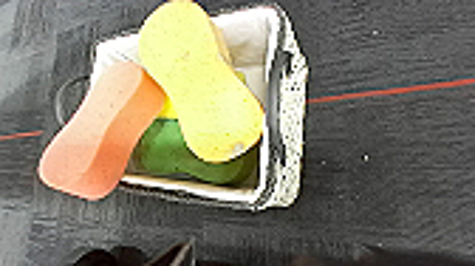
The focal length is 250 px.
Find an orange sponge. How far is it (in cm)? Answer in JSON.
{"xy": [86, 154], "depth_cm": 35.0}
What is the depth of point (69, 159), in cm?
35.9
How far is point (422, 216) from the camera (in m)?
0.362
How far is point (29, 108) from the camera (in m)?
0.876
